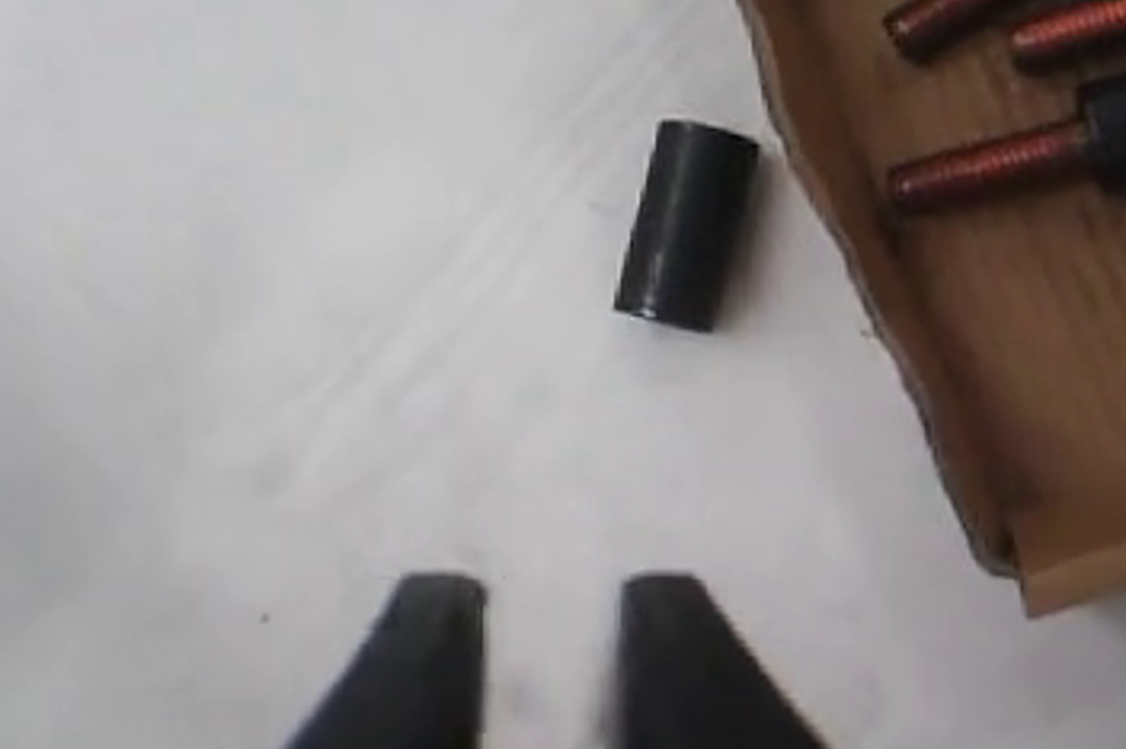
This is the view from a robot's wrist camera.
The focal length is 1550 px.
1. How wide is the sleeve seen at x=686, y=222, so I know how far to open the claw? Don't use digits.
Two centimetres
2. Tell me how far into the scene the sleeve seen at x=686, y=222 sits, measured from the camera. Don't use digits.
Twenty-six centimetres
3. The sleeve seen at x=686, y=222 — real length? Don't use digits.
Three centimetres
